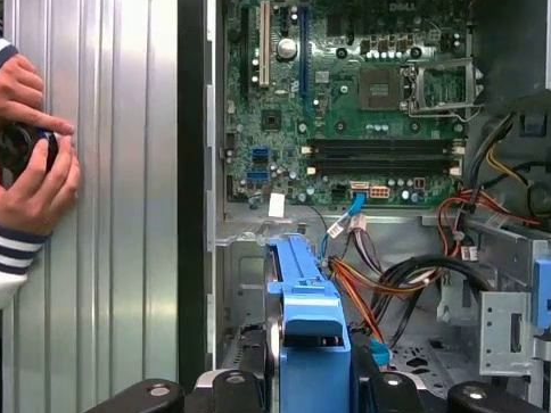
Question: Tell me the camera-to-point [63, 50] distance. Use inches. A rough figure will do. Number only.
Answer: 20

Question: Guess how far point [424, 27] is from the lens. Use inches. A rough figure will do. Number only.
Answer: 18

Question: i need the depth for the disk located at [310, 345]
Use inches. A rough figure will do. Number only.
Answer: 6

